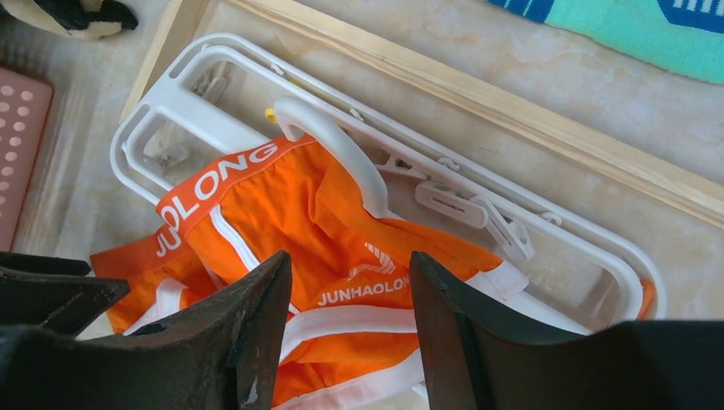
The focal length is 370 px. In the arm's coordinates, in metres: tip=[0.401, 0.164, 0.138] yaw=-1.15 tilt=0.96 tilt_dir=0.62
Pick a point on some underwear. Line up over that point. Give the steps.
Underwear: pixel (272, 200)
Spot straight below the gripper: (377, 252)
Error right in the image ≈ -0.064 m
Error up in the image ≈ 0.030 m
Image right, in the arm's axes = (cos(yaw), sin(yaw)) = (cos(-1.15), sin(-1.15)) = (0.408, -0.913)
Image up, in the arm's axes = (-sin(yaw), cos(yaw)) = (0.913, 0.408)
Move = error right * image right + error up * image up = -0.064 * (0.408, -0.913) + 0.030 * (0.913, 0.408) = (0.001, 0.071) m
Goal = tip + move = (0.401, 0.164) + (0.001, 0.071) = (0.402, 0.235) m
Length of the move = sqrt(0.001^2 + 0.071^2) = 0.071 m
Lined up already (within 0.02 m)? 0.071 >= 0.02, so no
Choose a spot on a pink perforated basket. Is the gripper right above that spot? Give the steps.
Pink perforated basket: pixel (26, 94)
Spot straight below the gripper: (377, 252)
Error right in the image ≈ -0.341 m
Error up in the image ≈ 0.136 m
Image right, in the arm's axes = (cos(yaw), sin(yaw)) = (cos(-1.15), sin(-1.15)) = (0.408, -0.913)
Image up, in the arm's axes = (-sin(yaw), cos(yaw)) = (0.913, 0.408)
Move = error right * image right + error up * image up = -0.341 * (0.408, -0.913) + 0.136 * (0.913, 0.408) = (-0.015, 0.367) m
Goal = tip + move = (0.401, 0.164) + (-0.015, 0.367) = (0.386, 0.531) m
Length of the move = sqrt((-0.015)^2 + 0.367^2) = 0.367 m
Lined up (within 0.02 m)? 0.367 >= 0.02, so no
